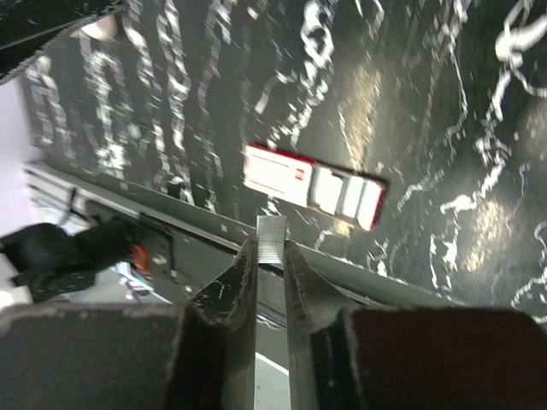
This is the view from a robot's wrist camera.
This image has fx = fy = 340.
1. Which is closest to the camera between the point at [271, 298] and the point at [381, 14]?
In this photo, of the point at [271, 298] and the point at [381, 14], the one closer to the camera is the point at [381, 14].
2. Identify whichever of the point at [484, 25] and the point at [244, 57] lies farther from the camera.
Of the point at [484, 25] and the point at [244, 57], the more remote from the camera is the point at [244, 57].
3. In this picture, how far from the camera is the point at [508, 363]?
In camera coordinates, the point at [508, 363] has a depth of 3.1 centimeters.
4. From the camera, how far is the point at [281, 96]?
The point at [281, 96] has a depth from the camera of 28.5 centimeters.
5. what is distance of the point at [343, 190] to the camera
Relative to the camera, the point at [343, 190] sits at a depth of 27.1 centimeters.
